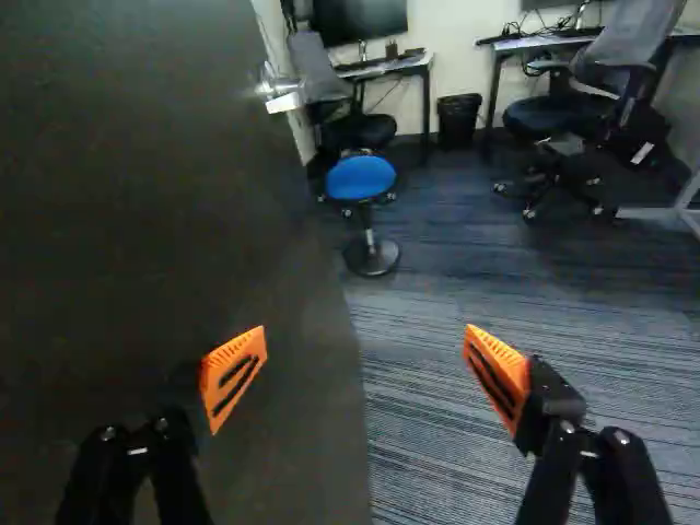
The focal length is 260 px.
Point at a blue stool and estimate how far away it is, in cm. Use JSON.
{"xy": [361, 176], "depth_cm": 113.7}
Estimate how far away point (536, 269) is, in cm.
131.4
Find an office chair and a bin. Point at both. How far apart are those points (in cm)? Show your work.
Office chair: pixel (548, 116), depth ≈ 133.5 cm
Bin: pixel (457, 116), depth ≈ 226.5 cm
Gap in the image plane ≈ 57.0 cm
Depth gap = 226.5 - 133.5 = 93.0 cm
Distance = sqrt(gap in the image plane^2 + depth gap^2) = sqrt(57.0^2 + 93.0^2) = 109.1 cm
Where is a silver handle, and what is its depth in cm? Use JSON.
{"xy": [282, 93], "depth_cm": 33.0}
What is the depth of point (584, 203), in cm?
159.2
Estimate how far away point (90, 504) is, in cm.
7.6
